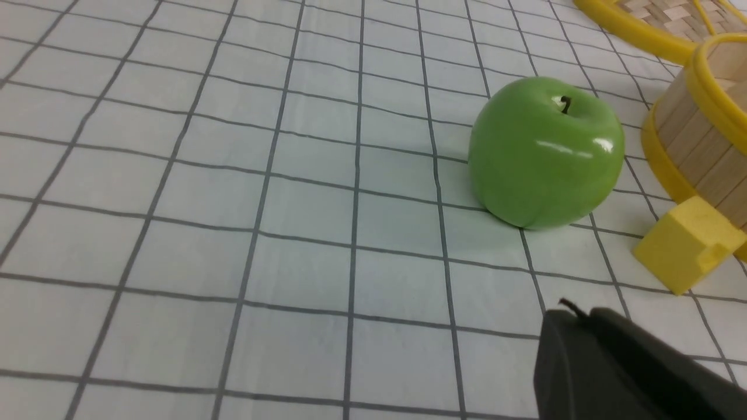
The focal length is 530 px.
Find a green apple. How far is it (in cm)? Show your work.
Position in the image: (548, 137)
Endpoints: (473, 126), (613, 185)
Apparent size = √((613 - 473)² + (185 - 126)²) = 152 px
Real size ≈ 7.7 cm
Depth = focal length × real size / apparent size = 530 × 7.7 / 152 = 26.8 cm
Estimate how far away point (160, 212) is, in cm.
24.8
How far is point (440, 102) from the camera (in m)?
0.37
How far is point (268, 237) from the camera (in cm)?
25.3
